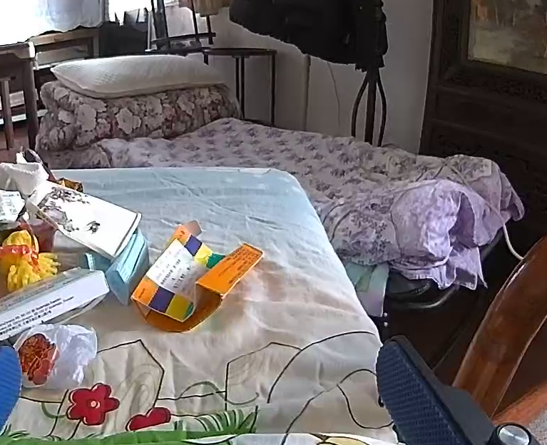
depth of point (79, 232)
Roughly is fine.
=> The camera is 12in from point (79, 232).
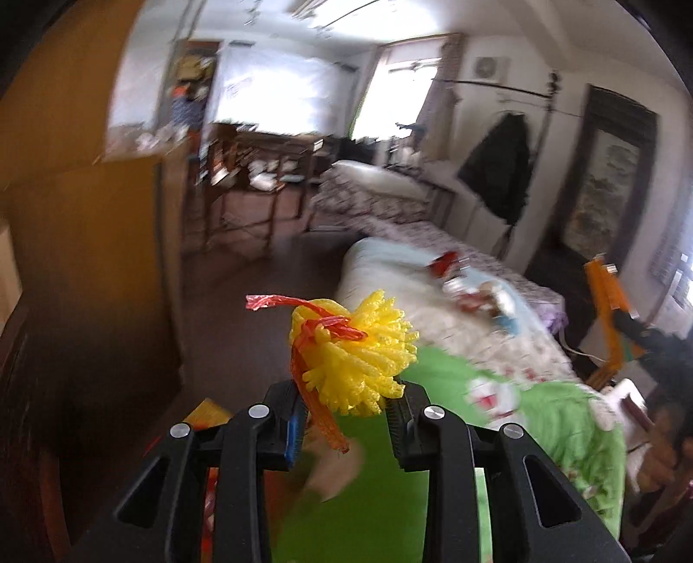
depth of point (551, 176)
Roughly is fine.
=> The camera is 50in from point (551, 176).
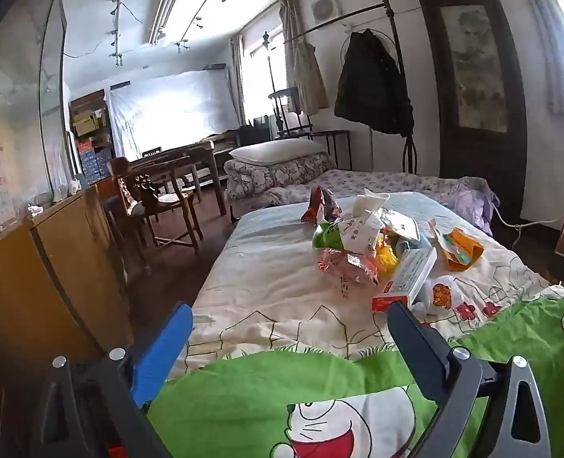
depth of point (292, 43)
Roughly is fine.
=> The camera is 82in from point (292, 43).
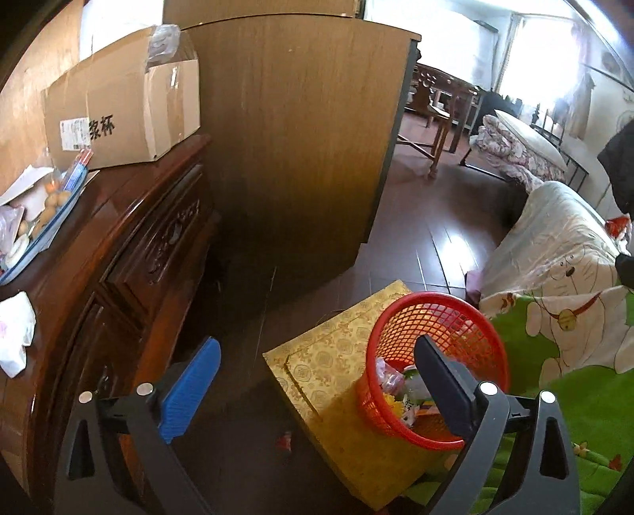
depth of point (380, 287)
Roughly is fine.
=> The camera is 29in from point (380, 287).
